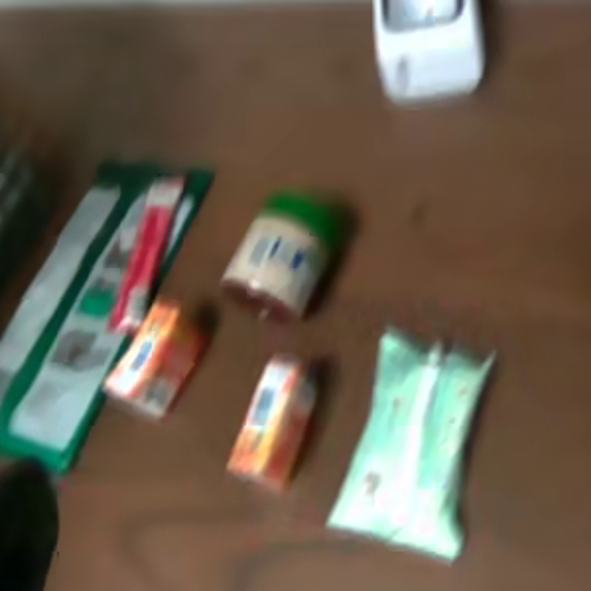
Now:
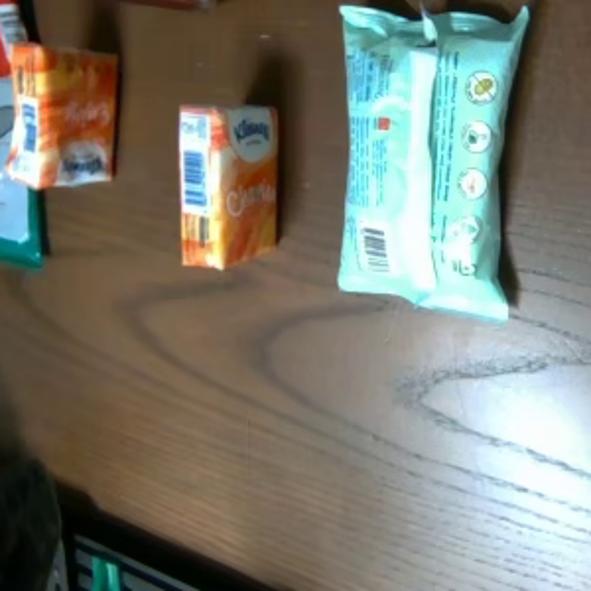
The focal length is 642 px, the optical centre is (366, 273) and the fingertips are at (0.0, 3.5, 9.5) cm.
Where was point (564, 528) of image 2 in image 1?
out of view
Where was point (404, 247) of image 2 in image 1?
[391, 489]
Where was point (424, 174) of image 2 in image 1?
[416, 438]
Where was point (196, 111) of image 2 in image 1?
[281, 363]
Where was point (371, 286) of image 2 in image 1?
[356, 522]
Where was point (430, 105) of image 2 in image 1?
[429, 396]
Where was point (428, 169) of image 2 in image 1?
[419, 436]
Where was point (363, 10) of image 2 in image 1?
[397, 338]
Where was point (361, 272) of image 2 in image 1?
[353, 508]
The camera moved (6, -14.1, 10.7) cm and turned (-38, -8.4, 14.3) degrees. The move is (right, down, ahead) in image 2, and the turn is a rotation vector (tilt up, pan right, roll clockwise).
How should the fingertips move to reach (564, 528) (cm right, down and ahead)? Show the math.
In image 1: out of view, so can't triangulate
Depth by eye ≈ 30.5 cm
Right of the camera ≈ 9.5 cm
Down from the camera ≈ 12.3 cm
Offset = (right, down, depth) - fingertips = (9.5, 12.3, 30.5) - (0.0, 3.5, 9.5) = (9.5, 8.8, 21.0) cm
Between the fingers? no
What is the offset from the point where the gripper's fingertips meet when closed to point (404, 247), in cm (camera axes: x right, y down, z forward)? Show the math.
In image 1: (391, 489)
Lens distortion: small
With the camera's turn undone = (391, 489) rotated by (38, 8.4, -14.3) degrees = (488, 24)
Parallax in y = 24 - 247 = -223 px
Pixels from centre = 24 - 273 = -249 px
Depth = (focal length * move down - pixels from centre * move ahead) / parallax = (642 * (-14.1) - (-249) * 10.7) / (-223) = (-9052.2 - (-2664.3)) / (-223) = -6387.9 / (-223) = 28.6 cm
Right of the camera = (x - centre x) * depth / focal length = (404 - 366) * 28.6 / 642 = 1.7 cm
Down from the camera = (y - centre y) * depth / focal length = (247 - 273) * 28.6 / 642 = -1.2 cm
Offset = (right, down, depth) - fingertips = (1.7, -1.2, 28.6) - (0.0, 3.5, 9.5) = (1.7, -4.7, 19.1) cm
Between the fingers? no
